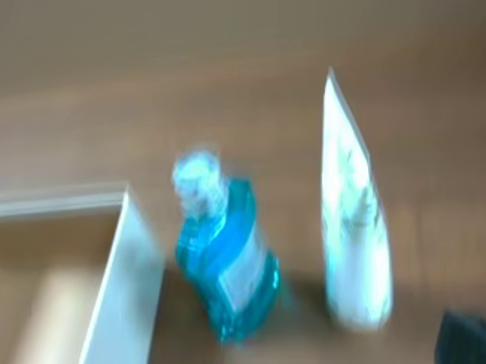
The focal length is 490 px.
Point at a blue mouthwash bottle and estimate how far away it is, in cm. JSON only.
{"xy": [227, 260], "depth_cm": 33.5}
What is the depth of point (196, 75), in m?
0.701
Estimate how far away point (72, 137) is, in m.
0.669
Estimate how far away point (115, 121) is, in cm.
67.1
